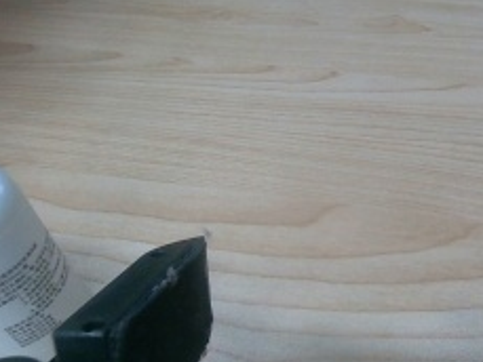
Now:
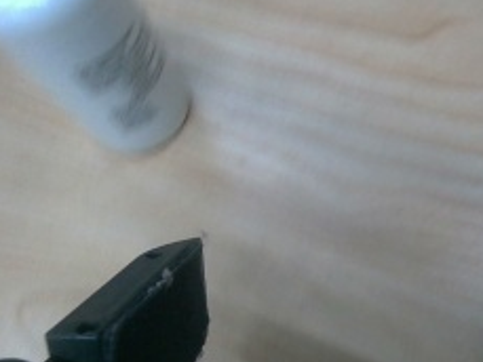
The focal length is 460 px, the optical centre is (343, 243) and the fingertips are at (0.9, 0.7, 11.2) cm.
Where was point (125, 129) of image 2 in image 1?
[20, 348]
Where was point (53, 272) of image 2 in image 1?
out of view
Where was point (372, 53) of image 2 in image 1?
[268, 243]
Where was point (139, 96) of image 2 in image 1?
[38, 312]
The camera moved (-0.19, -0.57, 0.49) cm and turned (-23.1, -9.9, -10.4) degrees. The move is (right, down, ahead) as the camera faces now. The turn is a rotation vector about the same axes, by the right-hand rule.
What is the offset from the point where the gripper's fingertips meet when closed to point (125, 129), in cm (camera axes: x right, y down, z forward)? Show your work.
In image 1: (20, 348)
Lens distortion: small, but there's too little parallax to triangulate reliably
Estimated depth: about 12.2 cm
Right of the camera = (x - centre x) * depth / focal length = (125 - 343) * 12.2 / 460 = -5.8 cm
Down from the camera = (y - centre y) * depth / focal length = (129 - 243) * 12.2 / 460 = -3.0 cm
From the fingertips = (right, down, depth) - fingertips = (-5.8, -3.0, 12.2) - (0.9, 0.7, 11.2) = (-6.7, -3.7, 1.0) cm
Would the fingertips close on that exact spot? no
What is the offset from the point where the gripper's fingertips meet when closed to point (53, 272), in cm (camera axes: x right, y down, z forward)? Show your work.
In image 1: out of view, so can't triangulate
Estimated depth: about 12.2 cm
Right of the camera = (x - centre x) * depth / focal length = (53 - 343) * 12.2 / 460 = -7.7 cm
Down from the camera = (y - centre y) * depth / focal length = (272 - 243) * 12.2 / 460 = 0.8 cm
From the fingertips = (right, down, depth) - fingertips = (-7.7, 0.8, 12.2) - (0.9, 0.7, 11.2) = (-8.6, 0.1, 1.0) cm
Would the fingertips close on that exact spot? no
